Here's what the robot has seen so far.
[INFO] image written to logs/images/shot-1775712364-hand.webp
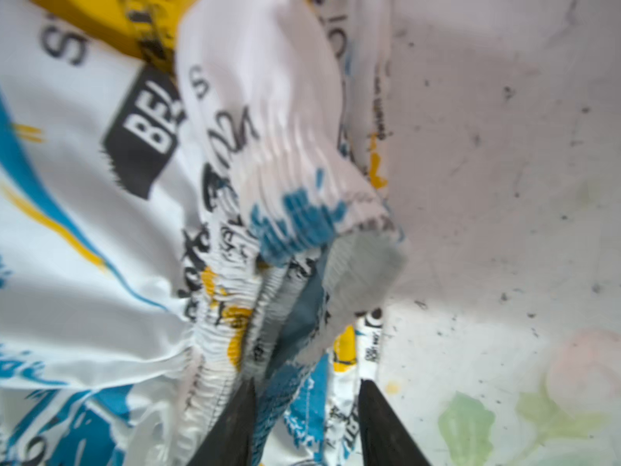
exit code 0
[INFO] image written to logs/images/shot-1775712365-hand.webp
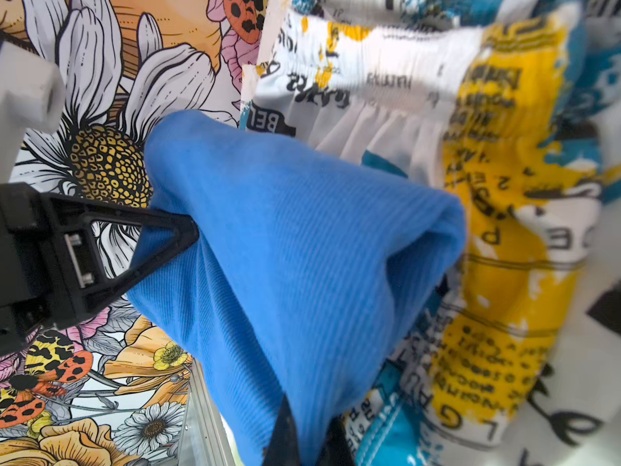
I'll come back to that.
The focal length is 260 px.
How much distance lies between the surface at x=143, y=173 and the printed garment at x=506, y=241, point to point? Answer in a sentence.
They're about 37.9 cm apart.
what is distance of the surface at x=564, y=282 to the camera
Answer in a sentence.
The depth is 6.9 cm.
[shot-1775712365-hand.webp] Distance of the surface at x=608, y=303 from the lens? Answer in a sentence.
I'd estimate 6.6 cm.
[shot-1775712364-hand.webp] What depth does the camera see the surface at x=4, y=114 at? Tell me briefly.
Looks like 6.6 cm.
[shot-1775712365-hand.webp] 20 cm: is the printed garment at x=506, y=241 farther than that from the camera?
No
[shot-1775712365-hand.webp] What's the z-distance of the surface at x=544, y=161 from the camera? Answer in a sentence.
The camera is 7.5 cm from the surface at x=544, y=161.
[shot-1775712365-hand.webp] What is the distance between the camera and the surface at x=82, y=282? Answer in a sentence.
The surface at x=82, y=282 sits about 15.1 cm away.
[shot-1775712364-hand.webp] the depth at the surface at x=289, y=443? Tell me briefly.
13.6 cm, roughly.
